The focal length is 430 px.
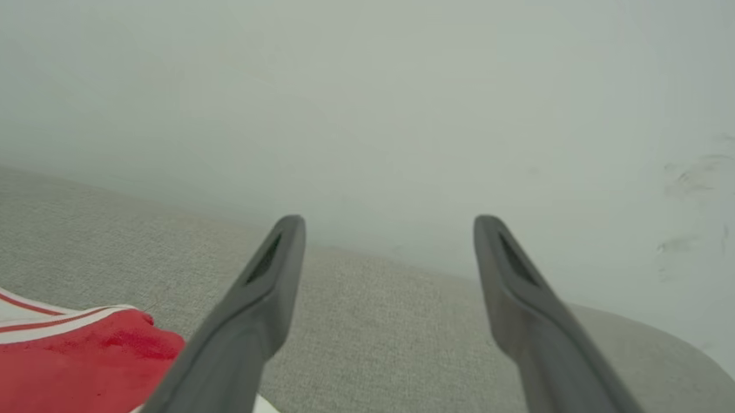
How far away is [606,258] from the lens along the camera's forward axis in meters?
0.559

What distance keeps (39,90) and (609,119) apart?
0.765 metres

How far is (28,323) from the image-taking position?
0.240 meters

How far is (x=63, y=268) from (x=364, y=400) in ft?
0.747

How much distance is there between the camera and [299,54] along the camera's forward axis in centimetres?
52.1

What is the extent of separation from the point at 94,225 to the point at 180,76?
27.3 centimetres

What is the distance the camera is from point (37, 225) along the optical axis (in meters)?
0.342

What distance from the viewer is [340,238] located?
0.612m

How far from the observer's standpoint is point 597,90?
1.573 feet

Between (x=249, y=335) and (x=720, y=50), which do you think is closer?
(x=249, y=335)

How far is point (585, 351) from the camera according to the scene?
67 millimetres

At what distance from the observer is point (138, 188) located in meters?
0.636

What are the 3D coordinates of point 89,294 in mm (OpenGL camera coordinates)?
(-183, -58, -281)

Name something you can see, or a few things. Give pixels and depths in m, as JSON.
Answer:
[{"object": "white wall", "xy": [438, 26], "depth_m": 0.482}]

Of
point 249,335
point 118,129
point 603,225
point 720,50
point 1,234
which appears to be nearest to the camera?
point 249,335

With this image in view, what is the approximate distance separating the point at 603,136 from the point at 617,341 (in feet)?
0.824

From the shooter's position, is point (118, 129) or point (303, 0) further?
point (118, 129)

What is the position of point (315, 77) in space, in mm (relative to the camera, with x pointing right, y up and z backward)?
(-64, 161, -529)
